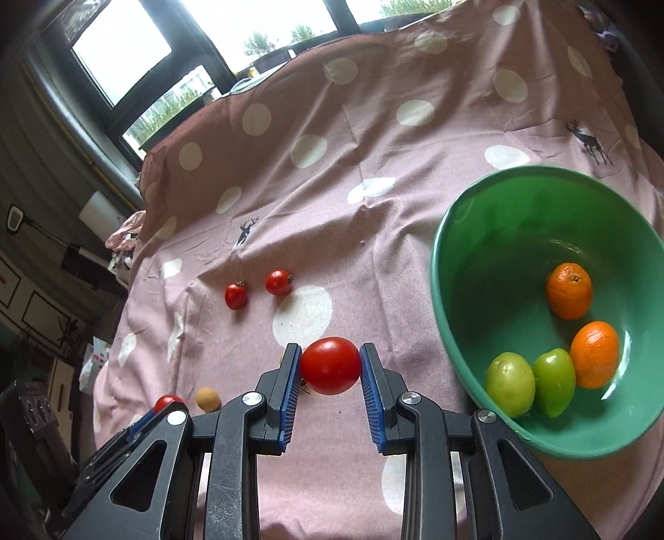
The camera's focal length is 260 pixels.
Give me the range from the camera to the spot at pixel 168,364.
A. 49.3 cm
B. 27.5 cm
B.
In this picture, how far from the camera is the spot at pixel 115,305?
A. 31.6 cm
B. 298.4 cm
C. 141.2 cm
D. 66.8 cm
C.
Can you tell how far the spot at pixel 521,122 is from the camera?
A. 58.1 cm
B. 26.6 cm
B.
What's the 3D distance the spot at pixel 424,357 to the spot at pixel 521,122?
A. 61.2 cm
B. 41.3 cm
B.
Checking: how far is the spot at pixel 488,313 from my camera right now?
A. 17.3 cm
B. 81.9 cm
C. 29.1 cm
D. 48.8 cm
A.
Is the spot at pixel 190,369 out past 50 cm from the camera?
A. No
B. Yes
A.
